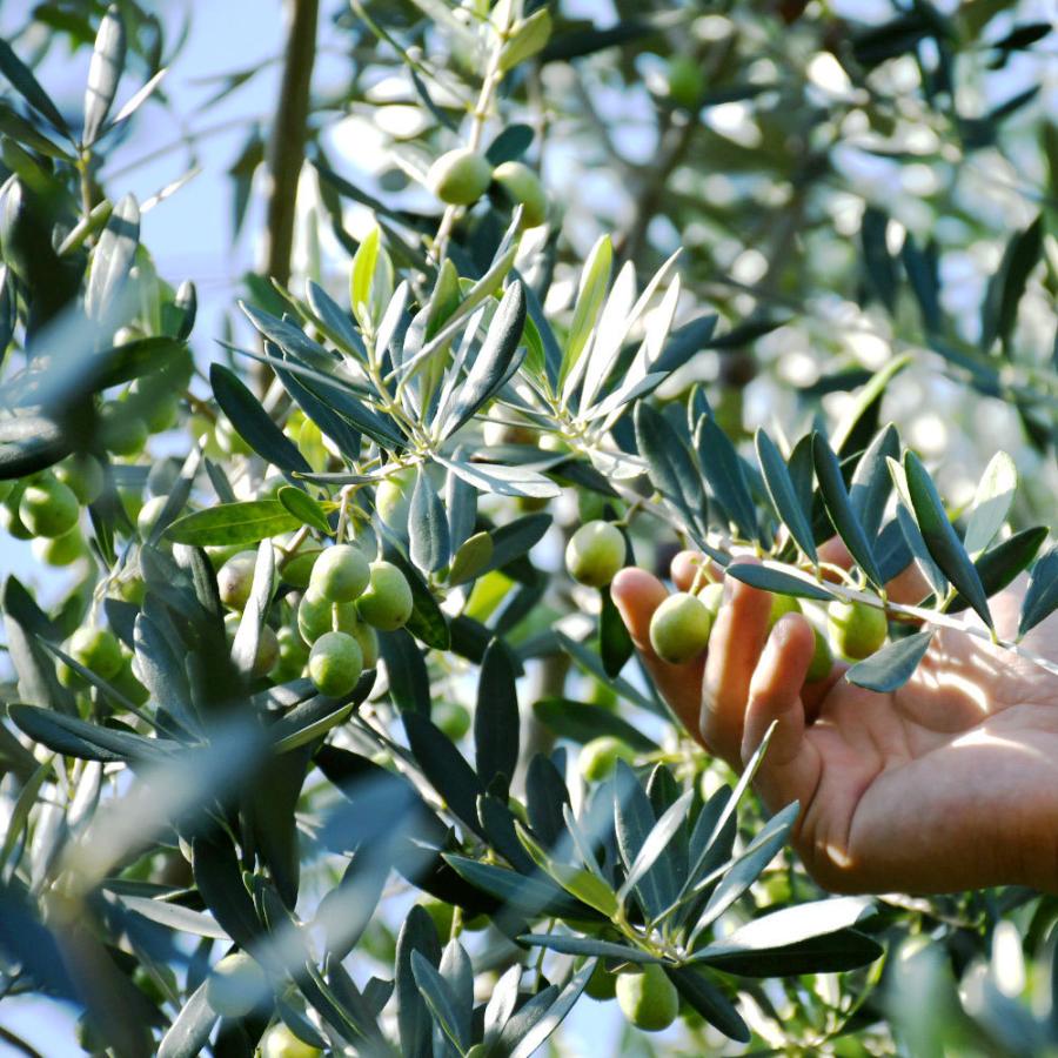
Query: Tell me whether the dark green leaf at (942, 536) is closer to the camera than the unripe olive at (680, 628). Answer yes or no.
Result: Yes.
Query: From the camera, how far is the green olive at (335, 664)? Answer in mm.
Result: 601 mm.
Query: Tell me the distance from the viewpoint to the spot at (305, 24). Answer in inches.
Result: 33.1 in.
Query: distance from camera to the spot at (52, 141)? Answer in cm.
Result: 71.5 cm.
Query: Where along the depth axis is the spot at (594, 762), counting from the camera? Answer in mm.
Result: 800 mm.
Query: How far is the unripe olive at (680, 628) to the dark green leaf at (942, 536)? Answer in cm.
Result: 12.0 cm.
